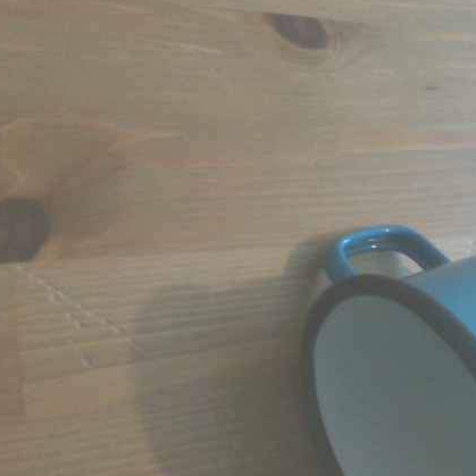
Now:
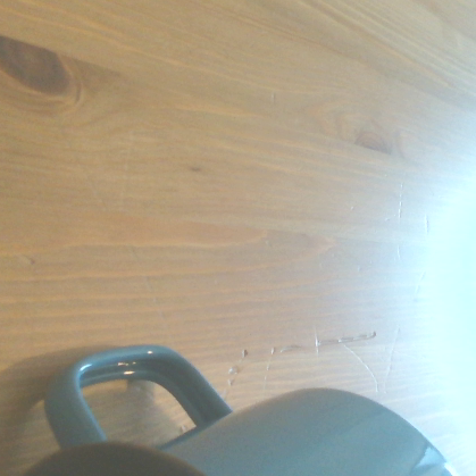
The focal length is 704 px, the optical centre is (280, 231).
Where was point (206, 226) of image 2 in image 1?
[442, 132]
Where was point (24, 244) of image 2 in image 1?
[309, 155]
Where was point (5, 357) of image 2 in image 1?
[304, 227]
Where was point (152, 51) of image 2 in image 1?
[389, 1]
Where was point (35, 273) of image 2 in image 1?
[318, 173]
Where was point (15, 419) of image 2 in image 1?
[315, 266]
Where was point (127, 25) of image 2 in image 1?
out of view
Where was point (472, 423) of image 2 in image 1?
out of view
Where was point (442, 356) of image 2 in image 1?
out of view
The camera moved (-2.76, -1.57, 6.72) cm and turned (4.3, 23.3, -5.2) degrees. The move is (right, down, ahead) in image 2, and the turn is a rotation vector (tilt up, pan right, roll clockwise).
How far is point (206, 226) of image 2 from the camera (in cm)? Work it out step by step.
Match in image 1: (442, 132)
Lens distortion: small
Without the rotation = (442, 132) rotated by (-4.3, -23.3, 5.2) degrees = (157, 189)
Shift in x = 157 - 206 = -49 px
Pixels from centre = 157 - 280 = -123 px
Depth = (focal length * move right - pixels from centre * move ahead) / shift = (704 * (-2.76) - (-123) * 6.72) / (-49) = (-1943.04 - (-826.56)) / (-49) = -1116.48 / (-49) = 22.8 cm
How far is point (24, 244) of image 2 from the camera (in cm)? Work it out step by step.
Match in image 1: (309, 155)
Lens distortion: small
Without the rotation = (309, 155) rotated by (-4.3, -23.3, 5.2) degrees = (17, 195)
Shift in y = 195 - 244 = -49 px
Pixels from centre = 195 - 231 = -36 px
Depth = (focal length * move down - pixels from centre * move ahead) / shift = (704 * (-1.57) - (-36) * 6.72) / (-49) = (-1105.28 - (-241.92)) / (-49) = -863.36 / (-49) = 17.6 cm
